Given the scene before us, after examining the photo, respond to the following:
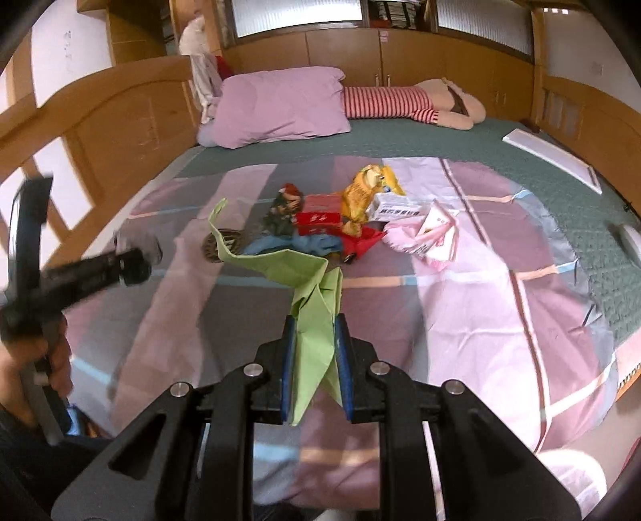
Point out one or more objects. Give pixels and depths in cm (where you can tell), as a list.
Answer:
- white carton [395, 206]: 29.6 cm
- blue wrapper [297, 242]: 33.5 cm
- round dark emblem [232, 242]
- striped soft toy [400, 102]: 81.8 cm
- dark green wrapper [282, 212]: 36.3 cm
- yellow snack bag [366, 188]: 37.7 cm

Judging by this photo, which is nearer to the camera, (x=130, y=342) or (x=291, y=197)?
(x=130, y=342)

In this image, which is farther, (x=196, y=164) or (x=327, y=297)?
(x=196, y=164)

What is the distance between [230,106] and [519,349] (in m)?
1.018

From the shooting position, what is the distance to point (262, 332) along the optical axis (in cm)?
26.7

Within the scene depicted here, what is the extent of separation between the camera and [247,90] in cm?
76.1

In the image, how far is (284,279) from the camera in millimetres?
148

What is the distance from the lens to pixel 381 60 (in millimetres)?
941

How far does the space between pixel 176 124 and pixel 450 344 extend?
41.60 inches

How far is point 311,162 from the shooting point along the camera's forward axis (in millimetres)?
584

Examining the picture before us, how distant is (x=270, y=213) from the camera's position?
1.143 ft

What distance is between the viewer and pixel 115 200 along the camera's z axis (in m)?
0.506

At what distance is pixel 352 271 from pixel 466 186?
34.1 centimetres

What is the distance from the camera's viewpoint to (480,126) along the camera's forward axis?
0.799 metres

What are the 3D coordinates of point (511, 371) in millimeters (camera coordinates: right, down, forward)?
(208, 120, 183)

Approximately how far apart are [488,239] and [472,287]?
0.390ft

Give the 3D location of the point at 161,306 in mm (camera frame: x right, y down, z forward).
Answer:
(-227, 68, 303)
